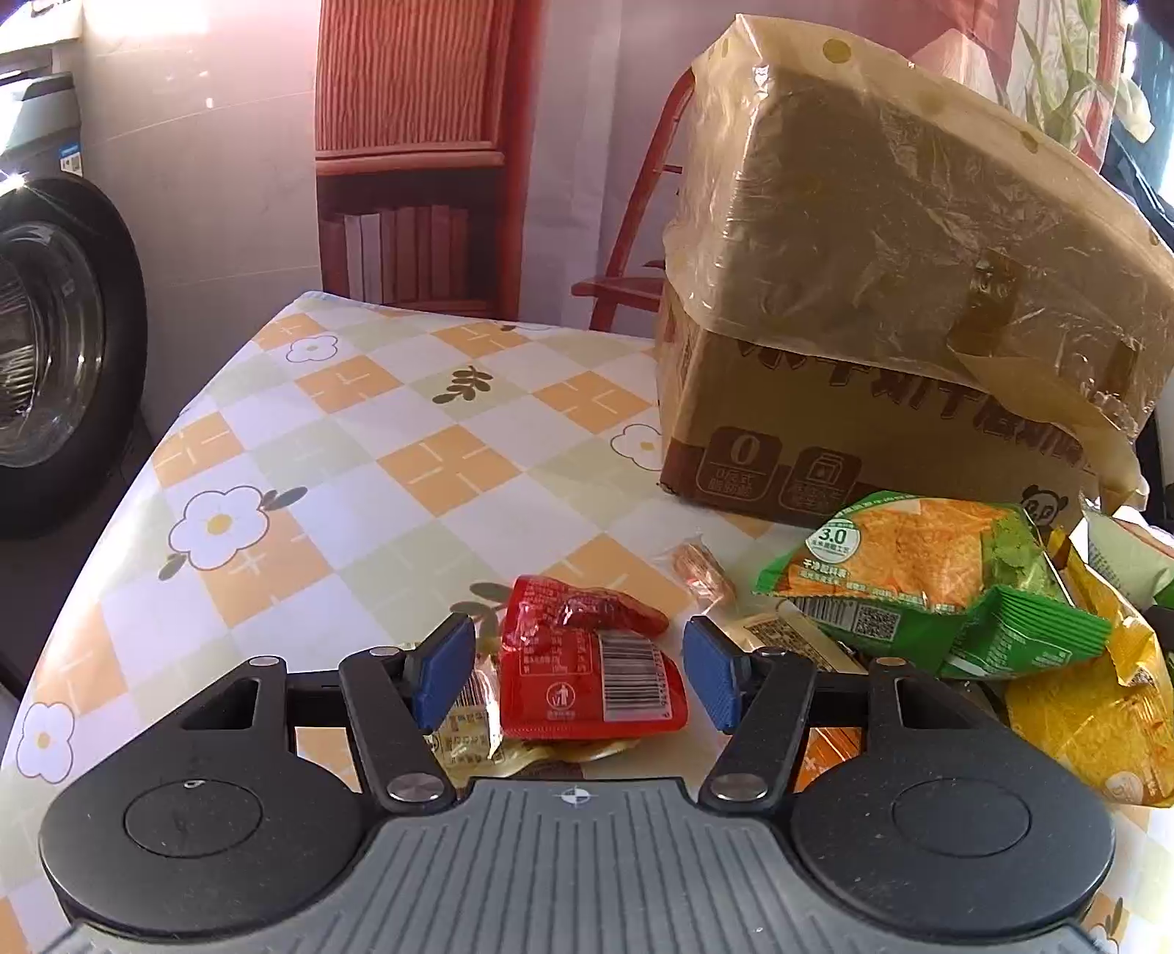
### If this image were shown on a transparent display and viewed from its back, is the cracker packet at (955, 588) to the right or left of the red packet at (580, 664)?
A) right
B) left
B

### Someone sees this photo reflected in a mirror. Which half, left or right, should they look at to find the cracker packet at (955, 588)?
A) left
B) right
A

